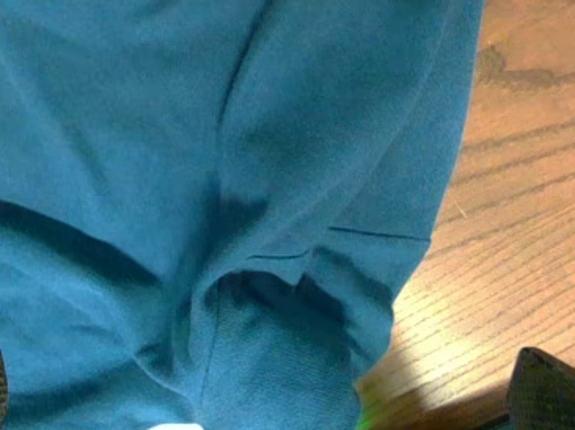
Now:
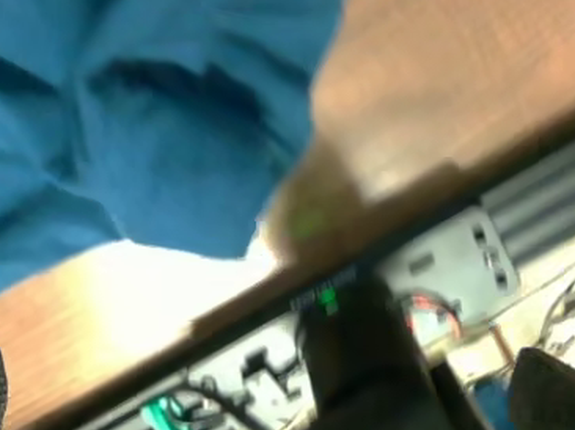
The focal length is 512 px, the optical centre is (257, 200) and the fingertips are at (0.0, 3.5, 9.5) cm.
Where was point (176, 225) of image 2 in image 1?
out of view
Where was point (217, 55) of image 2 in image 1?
[312, 268]
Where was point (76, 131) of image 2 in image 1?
[179, 332]
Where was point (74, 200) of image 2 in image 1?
[159, 387]
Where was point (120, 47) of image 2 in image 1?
[234, 265]
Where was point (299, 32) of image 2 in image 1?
[388, 255]
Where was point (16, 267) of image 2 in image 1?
out of view
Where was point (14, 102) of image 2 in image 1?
[120, 289]
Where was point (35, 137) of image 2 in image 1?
[132, 322]
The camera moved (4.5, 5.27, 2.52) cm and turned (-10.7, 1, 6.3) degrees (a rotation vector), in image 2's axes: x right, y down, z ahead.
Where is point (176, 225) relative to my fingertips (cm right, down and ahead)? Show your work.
Same point in image 1: out of view, so can't triangulate
Depth ≈ 23.5 cm
Right of the camera = (x − centre x) × depth / focal length = (176 − 257) × 23.5 / 512 = -3.7 cm
Down from the camera = (y − centre y) × depth / focal length = (225 − 200) × 23.5 / 512 = 1.1 cm
From the fingertips = (right, down, depth) − fingertips = (-3.7, 1.1, 23.5) − (0.0, 3.5, 9.5) = (-3.7, -2.4, 14.0) cm
Would the fingertips close on that exact spot? no
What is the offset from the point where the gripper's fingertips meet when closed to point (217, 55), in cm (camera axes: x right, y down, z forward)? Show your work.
Same point in image 1: (312, 268)
Lens distortion: small
Corrected for the turn = (312, 268) rotated by (10.7, -1, -6.3) degrees = (304, 166)
Parallax in y = 166 − 55 = 111 px
Pixels from centre = 166 − 200 = -34 px
Depth = (focal length × move down − pixels from centre × move ahead) / parallax = (512 × 5.27 − (-34) × 2.52) / 111 = (2698.24 − (-85.68)) / 111 = 2783.92 / 111 = 25.1 cm
Right of the camera = (x − centre x) × depth / focal length = (217 − 257) × 25.1 / 512 = -2.0 cm
Down from the camera = (y − centre y) × depth / focal length = (55 − 200) × 25.1 / 512 = -7.1 cm
From the fingertips = (right, down, depth) − fingertips = (-2.0, -7.1, 25.1) − (0.0, 3.5, 9.5) = (-2.0, -10.6, 15.6) cm
Would the fingertips close on that exact spot? no
